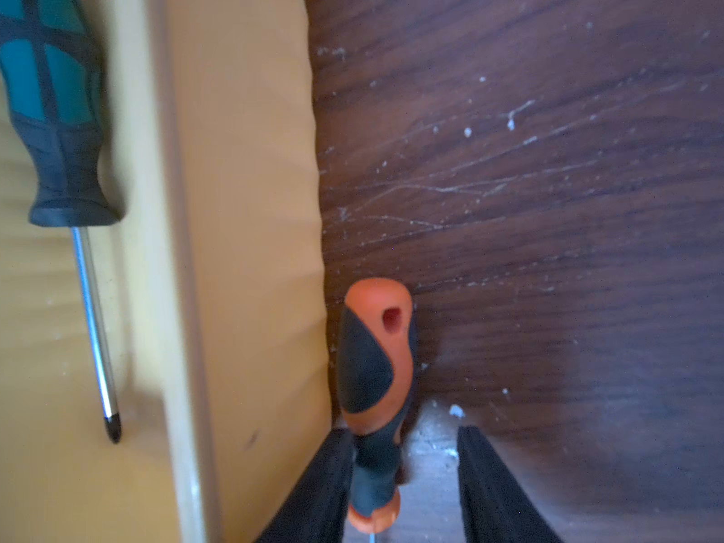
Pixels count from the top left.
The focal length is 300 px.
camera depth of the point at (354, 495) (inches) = 3.8
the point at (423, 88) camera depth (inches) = 3.8
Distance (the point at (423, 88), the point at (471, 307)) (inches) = 2.7
